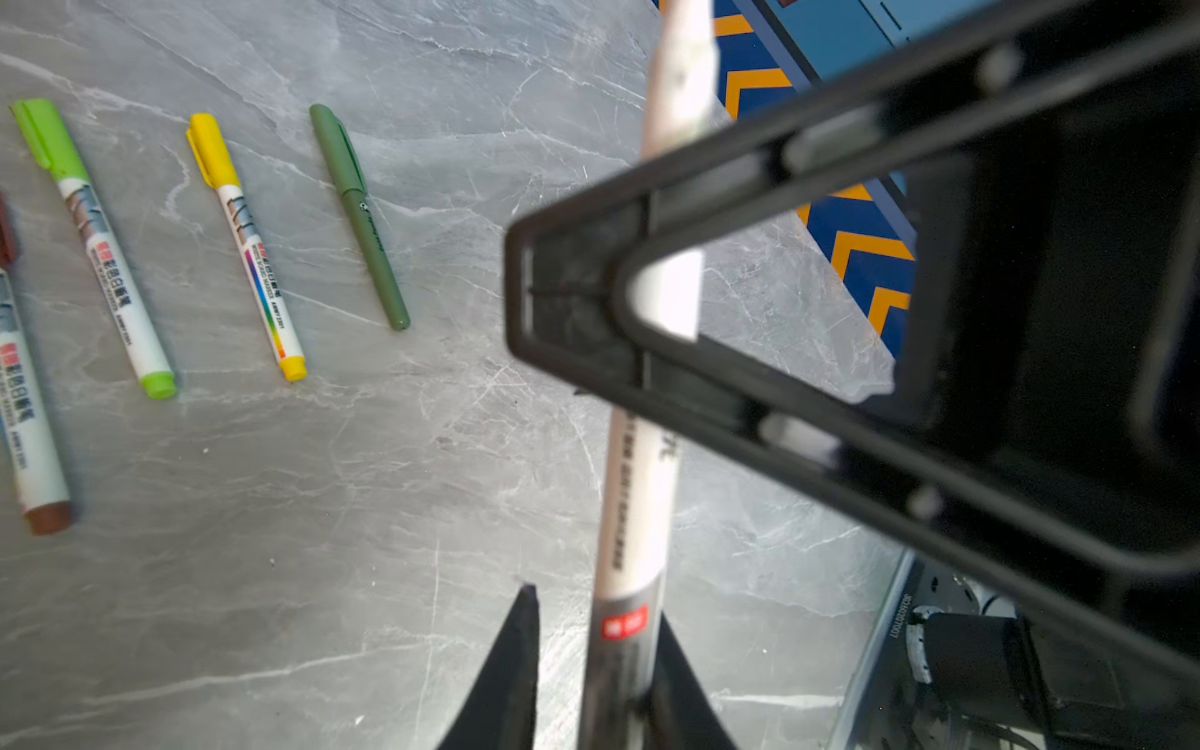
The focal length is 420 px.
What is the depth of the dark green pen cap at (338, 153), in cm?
25.4
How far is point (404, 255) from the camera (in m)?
0.249
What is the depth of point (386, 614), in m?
0.184
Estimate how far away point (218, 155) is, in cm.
21.2
